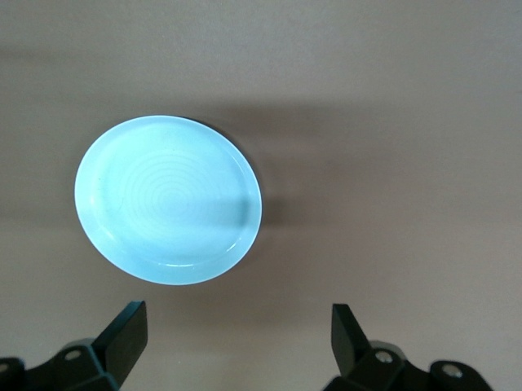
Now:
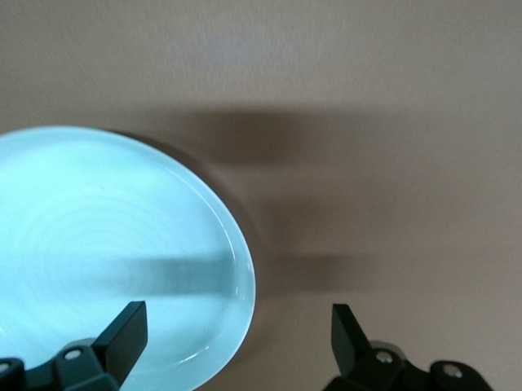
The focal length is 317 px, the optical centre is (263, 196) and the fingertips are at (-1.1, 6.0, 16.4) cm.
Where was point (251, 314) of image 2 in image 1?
[255, 235]
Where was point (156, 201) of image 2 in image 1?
[207, 160]
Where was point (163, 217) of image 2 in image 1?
[210, 170]
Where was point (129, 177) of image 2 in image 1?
[192, 144]
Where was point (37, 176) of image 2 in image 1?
[138, 142]
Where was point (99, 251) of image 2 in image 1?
[170, 188]
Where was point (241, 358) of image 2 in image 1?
[247, 263]
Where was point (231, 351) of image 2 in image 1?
[240, 256]
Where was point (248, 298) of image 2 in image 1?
[254, 224]
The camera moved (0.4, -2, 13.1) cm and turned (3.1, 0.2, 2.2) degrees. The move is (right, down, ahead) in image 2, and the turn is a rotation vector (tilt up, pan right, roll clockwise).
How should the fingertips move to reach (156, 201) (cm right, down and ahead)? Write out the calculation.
Same point in image 1: (207, 160)
Lens distortion: small
Without the rotation = (207, 160) rotated by (-3.1, -0.2, -2.2) degrees = (205, 179)
Parallax in x = 205 - 156 = 49 px
Pixels from centre = 205 - 263 = -58 px
Depth = (focal length * move right - pixels from centre * move ahead) / parallax = (317 * 0.4 - (-58) * 13.1) / 49 = (126.8 - (-759.8)) / 49 = 886.6 / 49 = 18.1 cm
Right of the camera = (x - centre x) * depth / focal length = (156 - 263) * 18.1 / 317 = -6.1 cm
Down from the camera = (y - centre y) * depth / focal length = (201 - 196) * 18.1 / 317 = 0.3 cm
Offset = (right, down, depth) - fingertips = (-6.1, 0.3, 18.1) - (-1.1, 6.0, 16.4) = (-5.0, -5.7, 1.7) cm
Would closing now pinch that exact spot? no
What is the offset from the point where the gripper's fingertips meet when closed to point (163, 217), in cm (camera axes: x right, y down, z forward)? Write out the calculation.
Same point in image 1: (210, 170)
Lens distortion: small
Without the rotation = (210, 170) rotated by (-3.1, -0.2, -2.2) degrees = (208, 189)
Parallax in x = 208 - 163 = 45 px
Pixels from centre = 208 - 263 = -55 px
Depth = (focal length * move right - pixels from centre * move ahead) / parallax = (317 * 0.4 - (-55) * 13.1) / 45 = (126.8 - (-720.5)) / 45 = 847.3 / 45 = 18.8 cm
Right of the camera = (x - centre x) * depth / focal length = (163 - 263) * 18.8 / 317 = -5.9 cm
Down from the camera = (y - centre y) * depth / focal length = (217 - 196) * 18.8 / 317 = 1.2 cm
Offset = (right, down, depth) - fingertips = (-5.9, 1.2, 18.8) - (-1.1, 6.0, 16.4) = (-4.8, -4.8, 2.4) cm
Would closing now pinch that exact spot? no
